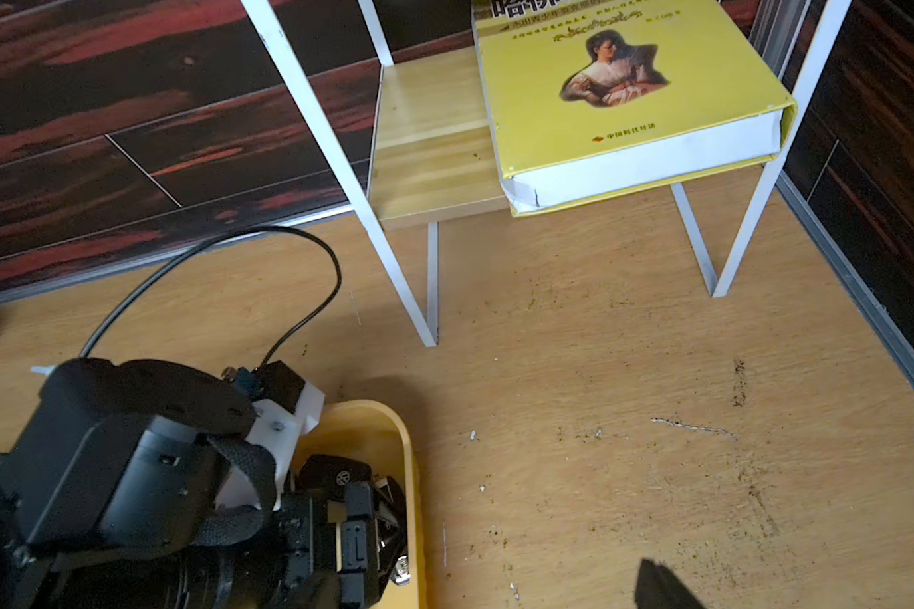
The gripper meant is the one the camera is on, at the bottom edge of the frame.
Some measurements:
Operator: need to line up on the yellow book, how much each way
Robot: Right by 9.5 centimetres and up by 10.5 centimetres.
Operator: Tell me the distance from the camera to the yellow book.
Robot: 29.7 centimetres.
